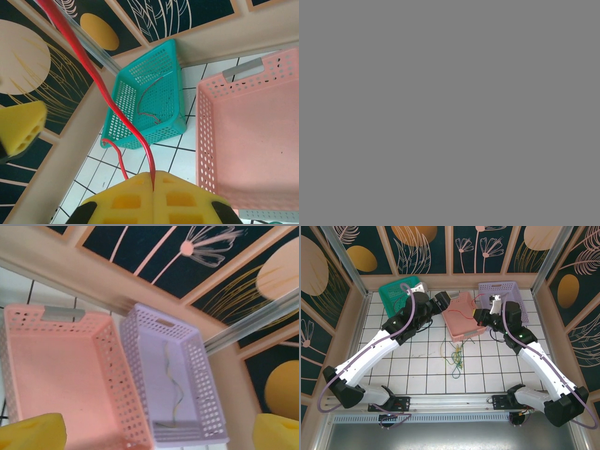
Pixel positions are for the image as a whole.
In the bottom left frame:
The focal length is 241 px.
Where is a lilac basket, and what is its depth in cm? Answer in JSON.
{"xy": [196, 372], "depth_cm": 71.6}
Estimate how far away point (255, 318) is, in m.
0.797
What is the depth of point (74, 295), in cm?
59.6
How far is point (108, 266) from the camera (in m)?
0.569
